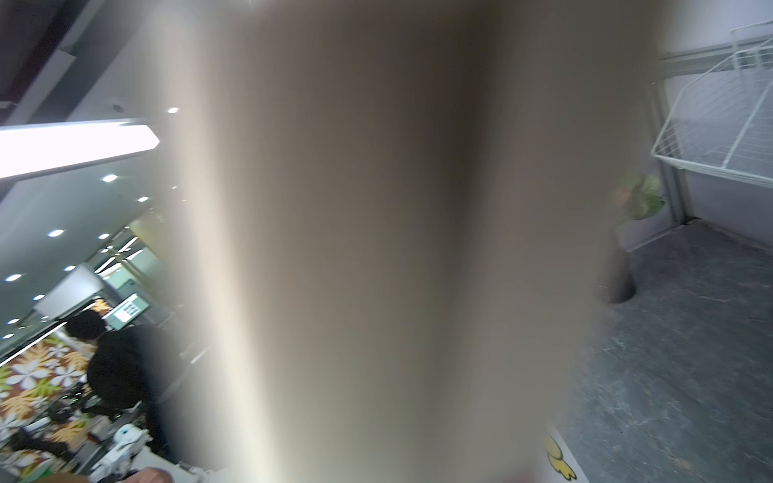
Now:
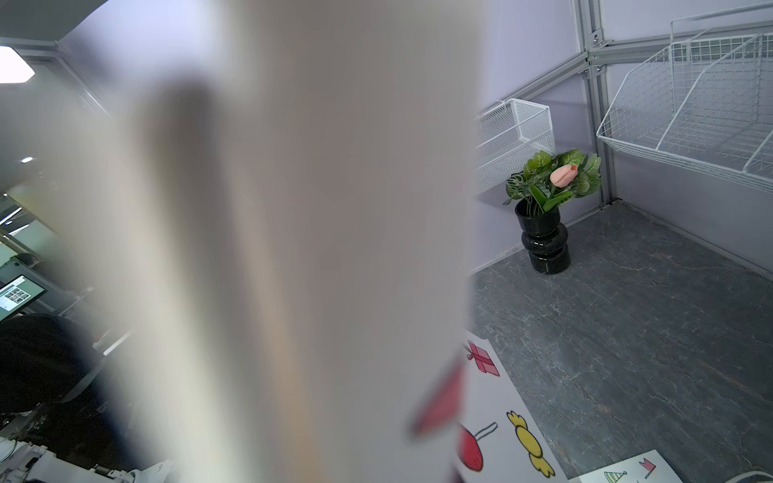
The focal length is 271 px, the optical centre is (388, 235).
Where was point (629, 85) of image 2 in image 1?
[691, 97]
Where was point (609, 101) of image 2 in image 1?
[666, 116]
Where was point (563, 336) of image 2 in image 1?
[628, 374]
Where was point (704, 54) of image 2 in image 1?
out of view
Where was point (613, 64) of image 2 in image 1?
[671, 77]
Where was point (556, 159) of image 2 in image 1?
hidden
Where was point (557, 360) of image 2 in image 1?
[622, 401]
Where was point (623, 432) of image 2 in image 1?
out of view
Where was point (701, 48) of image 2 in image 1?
out of view
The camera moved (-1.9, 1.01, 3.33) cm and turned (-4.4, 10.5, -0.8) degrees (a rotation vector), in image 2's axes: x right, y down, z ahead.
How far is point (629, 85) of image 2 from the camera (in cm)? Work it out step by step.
In image 1: (691, 97)
Lens distortion: small, but non-square pixels can throw off triangulation
Depth by eye ≈ 57.7 cm
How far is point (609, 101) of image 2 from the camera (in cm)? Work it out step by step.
In image 1: (666, 116)
Lens distortion: small, but non-square pixels can throw off triangulation
Depth by eye ≈ 64.6 cm
